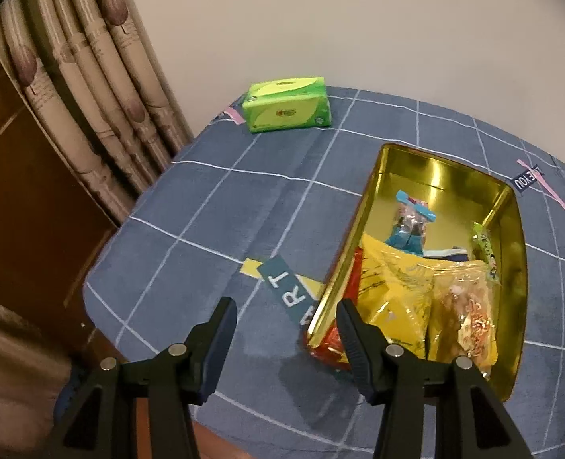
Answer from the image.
Question: From the camera, how far is pixel (327, 404)?
(1) 0.026 m (2) 0.155 m (3) 0.048 m (4) 0.086 m
Answer: (2)

Question: Is pixel (298, 195) set back farther from the camera than pixel (182, 372)?
(1) Yes (2) No
Answer: (1)

Question: Is pixel (143, 130) further back in the scene than pixel (252, 105)?
(1) Yes (2) No
Answer: (1)

Question: Please tell me the depth of pixel (361, 325) as seen from the camera.
(1) 0.175 m (2) 0.699 m (3) 0.088 m (4) 0.350 m
Answer: (3)

Question: Camera distance of pixel (167, 113)?
(1) 0.693 m (2) 0.327 m
Answer: (1)

Question: Between pixel (327, 404) and pixel (143, 130), how far is it?
(1) 1.490 m (2) 0.458 m (3) 0.254 m (4) 0.826 m
Answer: (4)

Question: How far from pixel (361, 325) is pixel (167, 113)?
(1) 0.852 m (2) 1.341 m (3) 0.542 m
Answer: (1)

Question: Taking depth into account, what's the distance between pixel (298, 195) and pixel (182, 372)?
(1) 0.243 m (2) 0.150 m
Answer: (1)

